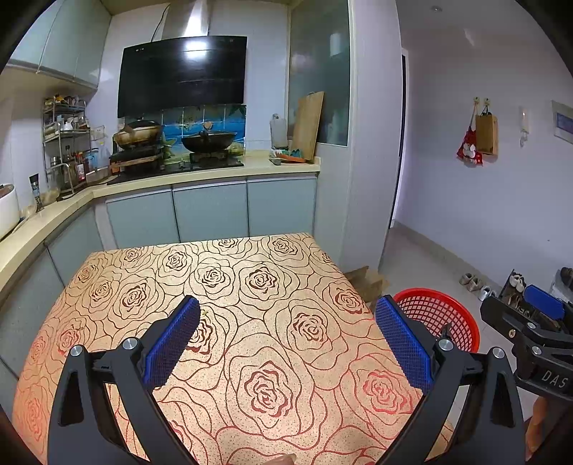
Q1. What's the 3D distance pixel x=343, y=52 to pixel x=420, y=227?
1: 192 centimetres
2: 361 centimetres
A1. 1

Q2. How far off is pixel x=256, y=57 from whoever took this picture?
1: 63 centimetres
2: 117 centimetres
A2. 2

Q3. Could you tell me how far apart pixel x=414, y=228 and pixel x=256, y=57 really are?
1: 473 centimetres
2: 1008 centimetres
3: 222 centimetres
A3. 3

